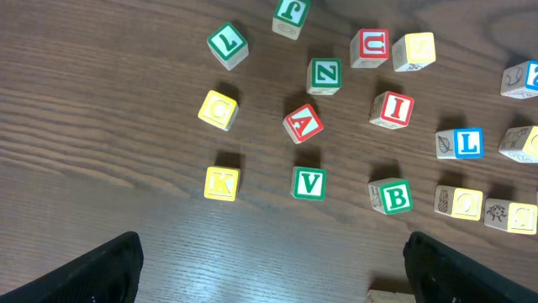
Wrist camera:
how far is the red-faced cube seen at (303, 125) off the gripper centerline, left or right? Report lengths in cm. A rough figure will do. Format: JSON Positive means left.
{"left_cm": -3}
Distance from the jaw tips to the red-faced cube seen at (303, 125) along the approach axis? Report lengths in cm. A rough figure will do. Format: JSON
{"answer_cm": 18}
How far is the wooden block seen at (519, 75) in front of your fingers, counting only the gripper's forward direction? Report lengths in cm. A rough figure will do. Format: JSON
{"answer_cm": 22}
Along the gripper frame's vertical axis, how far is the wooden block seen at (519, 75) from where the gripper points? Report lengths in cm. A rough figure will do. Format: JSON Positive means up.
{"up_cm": 2}
